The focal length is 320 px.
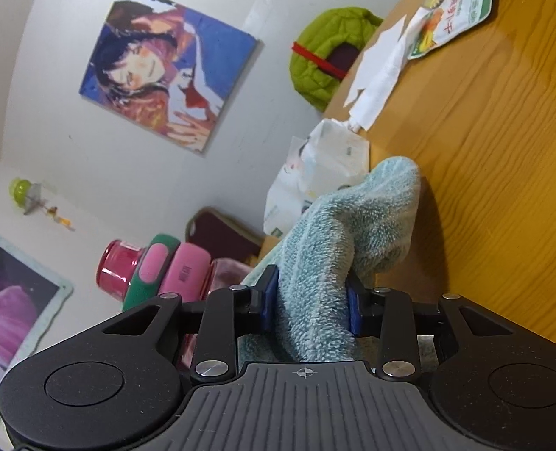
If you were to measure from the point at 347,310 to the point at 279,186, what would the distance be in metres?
0.319

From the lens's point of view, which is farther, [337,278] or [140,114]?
[140,114]

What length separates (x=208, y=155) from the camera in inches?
67.42

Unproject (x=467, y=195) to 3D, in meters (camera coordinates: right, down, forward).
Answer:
(0.123, -0.019, 0.180)

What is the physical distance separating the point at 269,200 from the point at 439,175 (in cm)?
25.6

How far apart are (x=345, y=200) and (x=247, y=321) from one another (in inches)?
2.84

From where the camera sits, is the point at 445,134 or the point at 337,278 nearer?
the point at 337,278

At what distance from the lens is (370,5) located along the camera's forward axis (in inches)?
50.07

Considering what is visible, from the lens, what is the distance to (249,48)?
56.14 inches

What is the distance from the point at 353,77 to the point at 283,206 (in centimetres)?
38.2

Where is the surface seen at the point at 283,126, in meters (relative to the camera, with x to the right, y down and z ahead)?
(0.026, -0.521, 1.614)

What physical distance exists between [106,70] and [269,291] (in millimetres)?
1926

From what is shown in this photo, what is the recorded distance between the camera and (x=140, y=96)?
1557 millimetres

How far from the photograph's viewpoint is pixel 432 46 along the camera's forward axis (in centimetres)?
29.4

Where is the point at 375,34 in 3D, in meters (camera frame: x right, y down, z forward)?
(0.211, -0.428, 0.590)

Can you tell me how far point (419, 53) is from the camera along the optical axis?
321mm

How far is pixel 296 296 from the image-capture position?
11.0 cm

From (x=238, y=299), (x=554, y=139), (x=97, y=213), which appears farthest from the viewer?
(x=97, y=213)

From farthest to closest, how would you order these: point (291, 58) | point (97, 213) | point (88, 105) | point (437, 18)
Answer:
point (97, 213) > point (88, 105) > point (291, 58) > point (437, 18)

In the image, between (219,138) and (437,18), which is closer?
(437,18)

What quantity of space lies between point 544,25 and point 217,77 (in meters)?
1.591

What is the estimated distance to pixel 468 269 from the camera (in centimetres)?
15.6

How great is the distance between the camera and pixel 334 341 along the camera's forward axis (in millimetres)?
95
